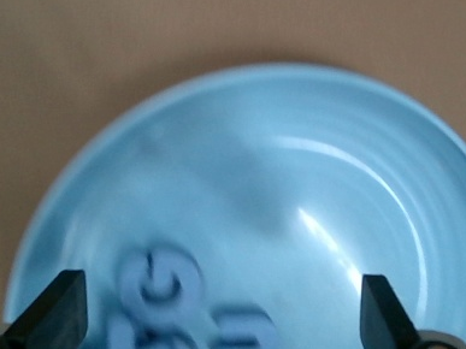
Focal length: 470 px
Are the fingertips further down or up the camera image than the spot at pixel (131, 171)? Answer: down
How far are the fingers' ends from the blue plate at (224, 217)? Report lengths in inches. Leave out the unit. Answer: 1.3
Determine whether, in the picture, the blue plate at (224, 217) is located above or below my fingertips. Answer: above
